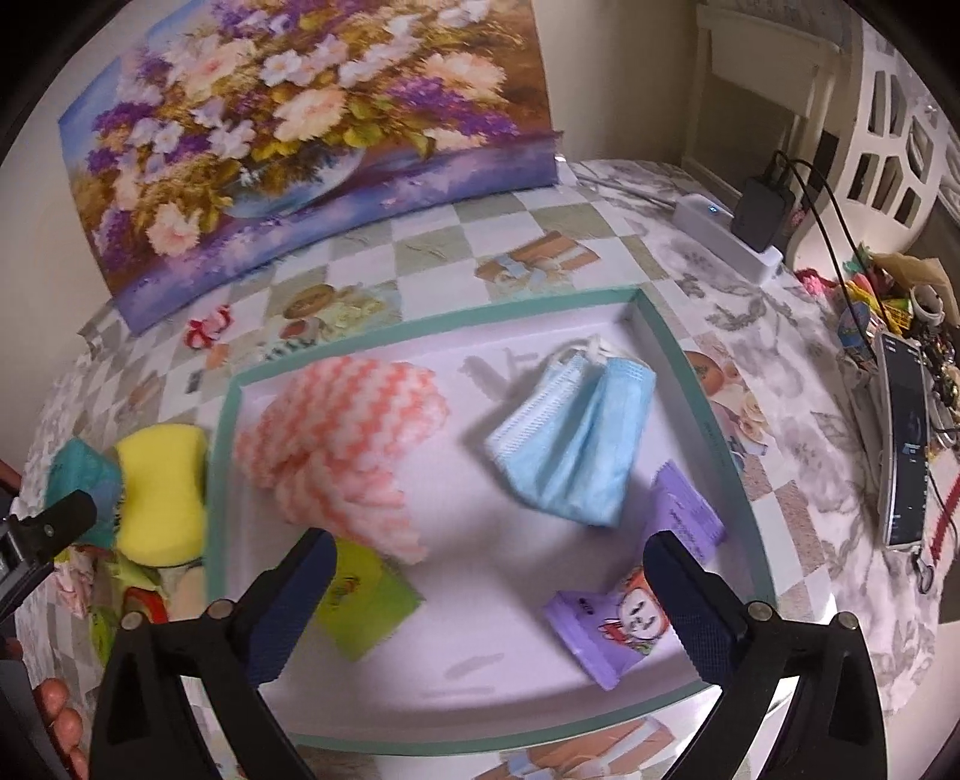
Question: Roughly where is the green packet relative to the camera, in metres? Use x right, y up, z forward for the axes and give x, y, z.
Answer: [-0.055, -0.081, 0.148]

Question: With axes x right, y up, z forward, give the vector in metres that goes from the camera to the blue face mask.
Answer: [0.042, -0.011, 0.177]

